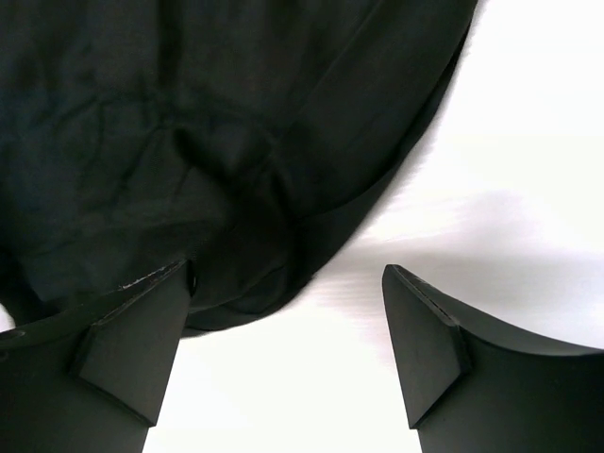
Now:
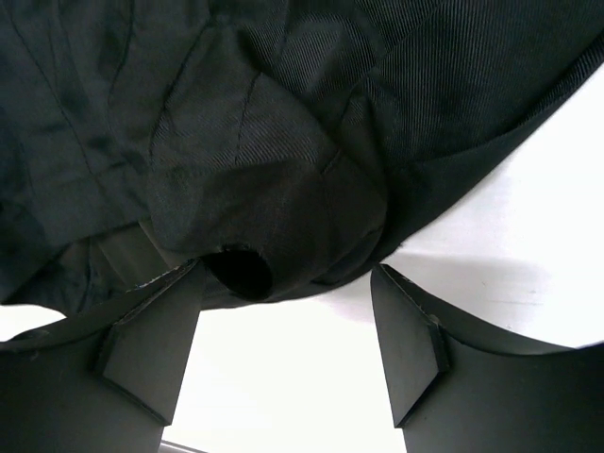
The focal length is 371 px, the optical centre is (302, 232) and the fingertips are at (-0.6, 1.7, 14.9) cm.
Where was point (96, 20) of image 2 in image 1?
[74, 134]
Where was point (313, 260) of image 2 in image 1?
[223, 291]
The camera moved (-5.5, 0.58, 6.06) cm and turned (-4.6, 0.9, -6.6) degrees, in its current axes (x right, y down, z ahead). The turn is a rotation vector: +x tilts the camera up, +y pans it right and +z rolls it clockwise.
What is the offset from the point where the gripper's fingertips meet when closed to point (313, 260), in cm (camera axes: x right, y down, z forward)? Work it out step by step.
Same point in image 1: (223, 291)
Lens distortion: small
Corrected for the turn = (223, 291) rotated by (4.6, -0.9, 6.6) degrees = (213, 251)
Disparity in x = 213 - 313 = -100 px
Pixels from centre = 213 - 302 = -89 px
Depth = (focal length × move right - pixels from centre × move ahead) / disparity = (371 × (-5.5) - (-89) × 6.06) / (-100) = (-2040.5 - (-539.34)) / (-100) = -1501.16 / (-100) = 15.0 cm
Right of the camera = (x - centre x) × depth / focal length = (313 - 302) × 15.0 / 371 = 0.4 cm
Down from the camera = (y - centre y) × depth / focal length = (260 - 232) × 15.0 / 371 = 1.1 cm
From the fingertips = (right, down, depth) - fingertips = (0.4, 1.1, 15.0) - (-0.6, 1.7, 14.9) = (1.0, -0.6, 0.1) cm
Would closing now pinch that exact spot? yes
